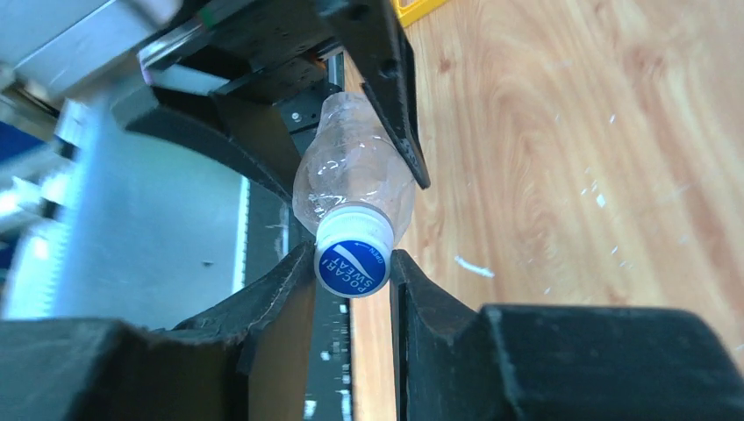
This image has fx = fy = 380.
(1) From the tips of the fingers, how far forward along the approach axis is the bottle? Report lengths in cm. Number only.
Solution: 3.0
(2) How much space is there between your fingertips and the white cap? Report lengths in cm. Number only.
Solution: 1.8
